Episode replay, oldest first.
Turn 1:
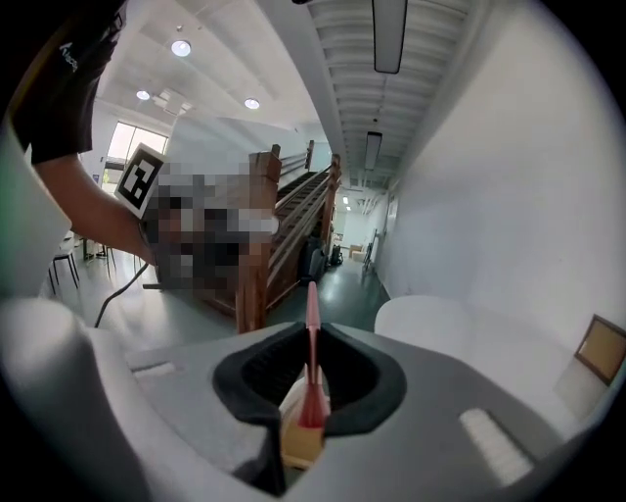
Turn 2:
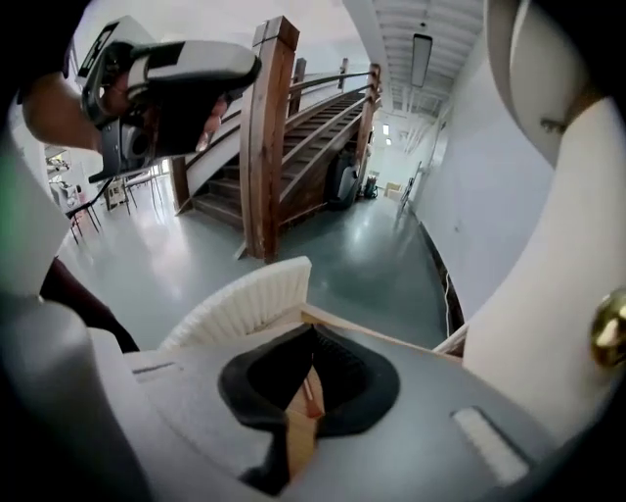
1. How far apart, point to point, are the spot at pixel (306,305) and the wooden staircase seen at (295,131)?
2.46 m.
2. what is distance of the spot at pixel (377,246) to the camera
1.42 m.
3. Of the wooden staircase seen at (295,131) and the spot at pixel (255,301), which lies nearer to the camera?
The spot at pixel (255,301).
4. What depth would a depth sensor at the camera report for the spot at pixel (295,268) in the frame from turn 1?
2.08 m.
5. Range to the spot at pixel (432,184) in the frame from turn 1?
1.21 m.
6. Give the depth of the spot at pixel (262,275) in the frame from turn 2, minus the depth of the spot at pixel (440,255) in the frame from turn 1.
-0.81 m.
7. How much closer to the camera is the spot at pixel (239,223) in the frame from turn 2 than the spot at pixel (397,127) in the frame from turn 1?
0.53 m.
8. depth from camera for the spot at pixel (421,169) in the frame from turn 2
2.87 m.
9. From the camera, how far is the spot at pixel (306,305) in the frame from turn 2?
0.22 m.
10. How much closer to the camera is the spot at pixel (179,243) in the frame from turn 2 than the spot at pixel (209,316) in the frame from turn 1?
0.21 m.
